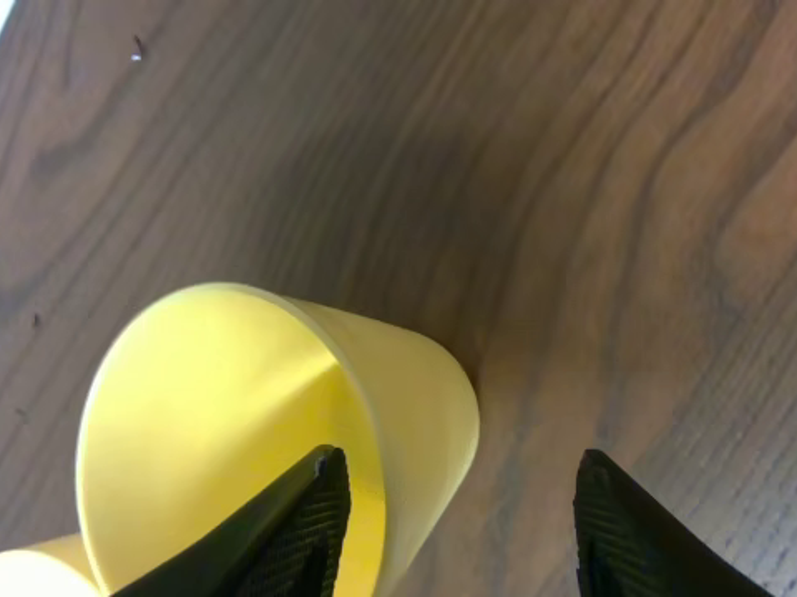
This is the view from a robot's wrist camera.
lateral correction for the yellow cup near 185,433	left
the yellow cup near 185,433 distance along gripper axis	3.2 centimetres
